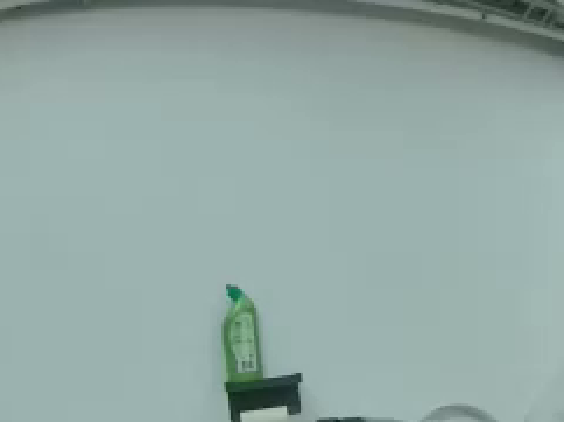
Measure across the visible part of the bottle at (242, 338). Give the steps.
Real span ≈ 21.6 cm
Opposite edges: (238, 289), (246, 380)
Span in pixels = √((246 - 238)² + (380 - 289)²) = 91 px
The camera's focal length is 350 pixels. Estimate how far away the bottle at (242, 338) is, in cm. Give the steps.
Depth = focal length · real span / span in pixels = 350 · 21.6 / 91 = 83.1 cm
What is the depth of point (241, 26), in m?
1.184
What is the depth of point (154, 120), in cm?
97.5
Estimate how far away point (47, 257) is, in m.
0.782
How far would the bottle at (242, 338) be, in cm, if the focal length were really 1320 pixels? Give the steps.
Depth = focal length · real span / span in pixels = 1320 · 21.6 / 91 = 313.3 cm
